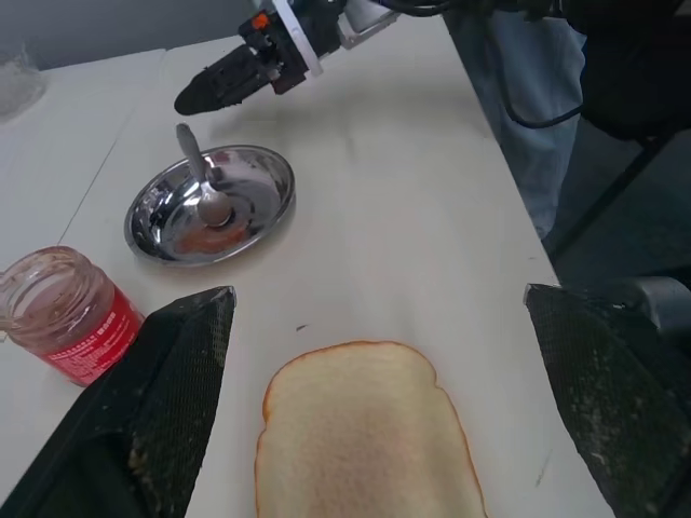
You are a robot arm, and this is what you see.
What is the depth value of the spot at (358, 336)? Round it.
Roughly 26 centimetres.

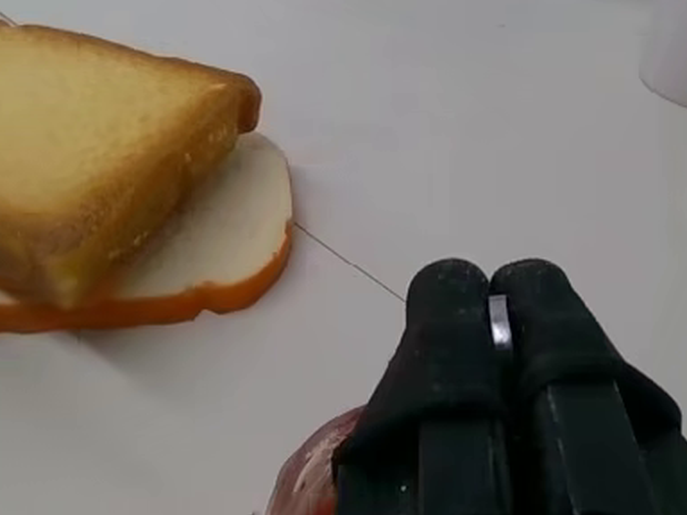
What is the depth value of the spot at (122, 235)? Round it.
Roughly 22 centimetres.

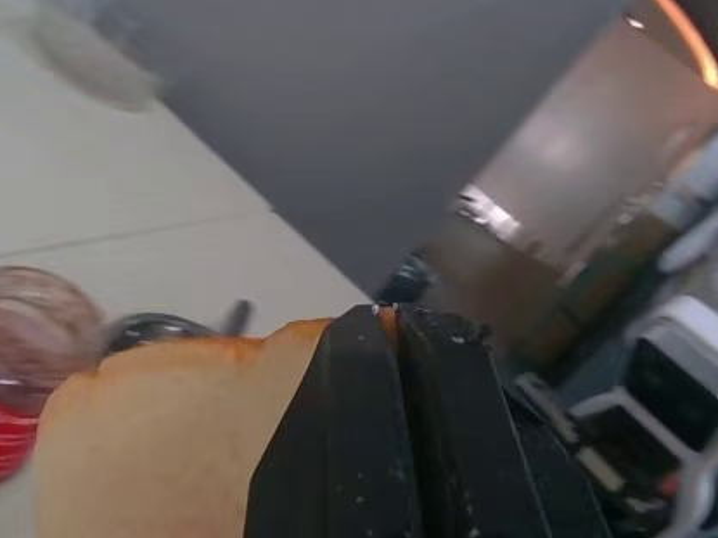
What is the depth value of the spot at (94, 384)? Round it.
Roughly 13 centimetres.

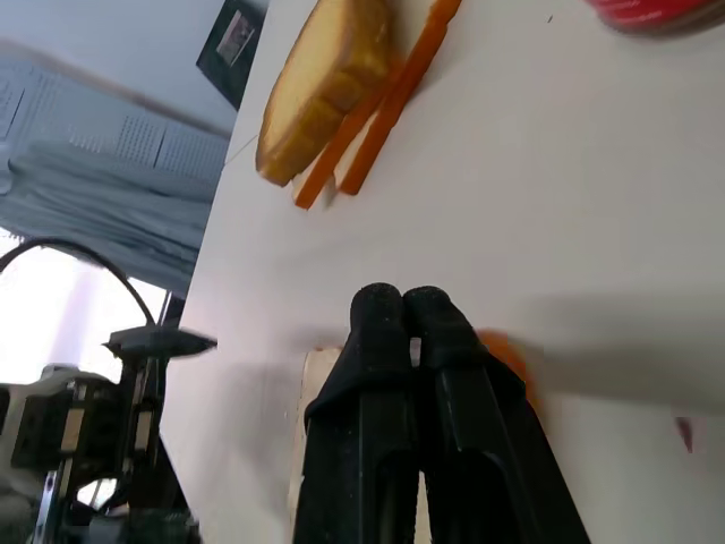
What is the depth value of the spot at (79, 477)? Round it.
Roughly 21 centimetres.

